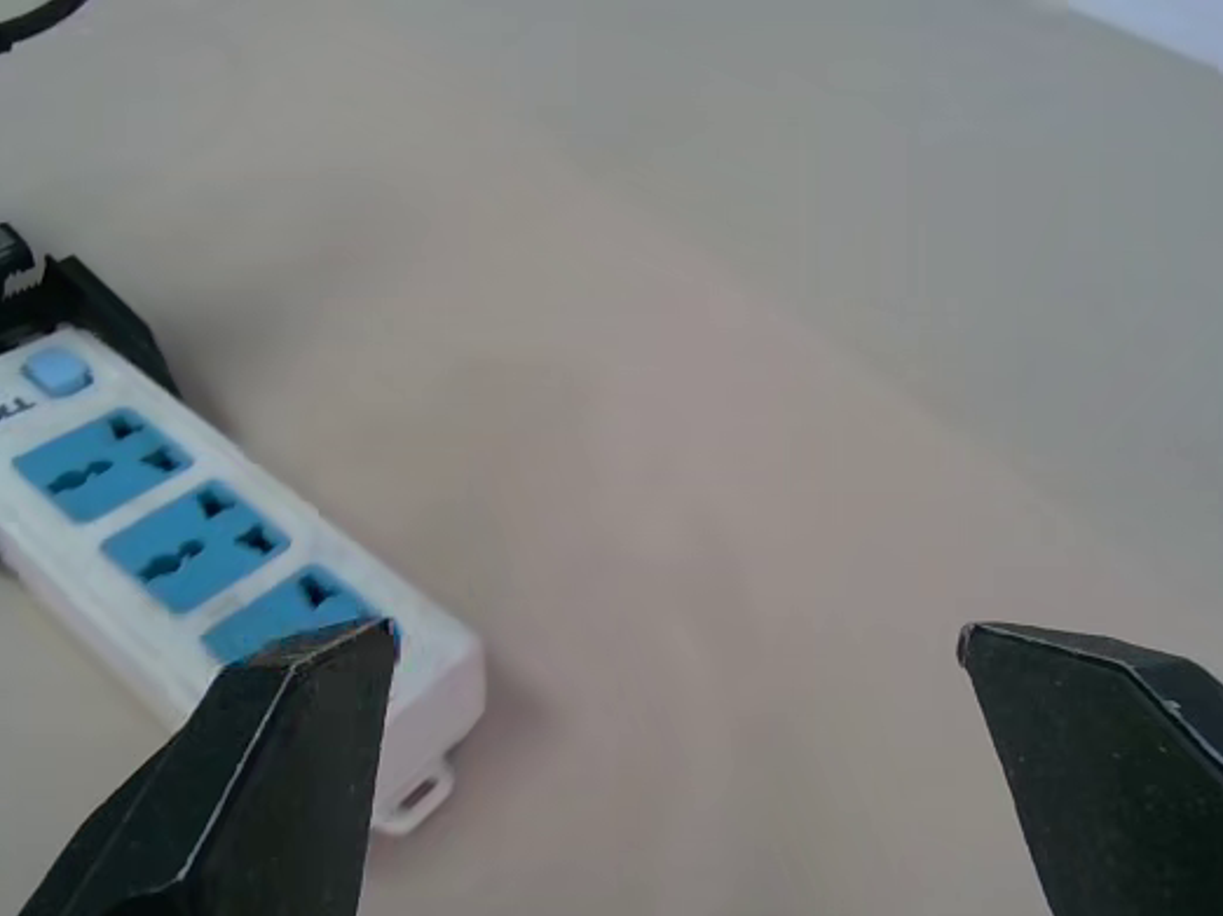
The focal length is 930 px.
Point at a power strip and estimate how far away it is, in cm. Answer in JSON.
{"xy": [167, 549], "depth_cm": 22.3}
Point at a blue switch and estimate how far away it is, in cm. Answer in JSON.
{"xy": [52, 371], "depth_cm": 25.8}
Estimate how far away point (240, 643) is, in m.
0.207
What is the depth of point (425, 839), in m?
0.217
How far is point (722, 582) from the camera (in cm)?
27.4
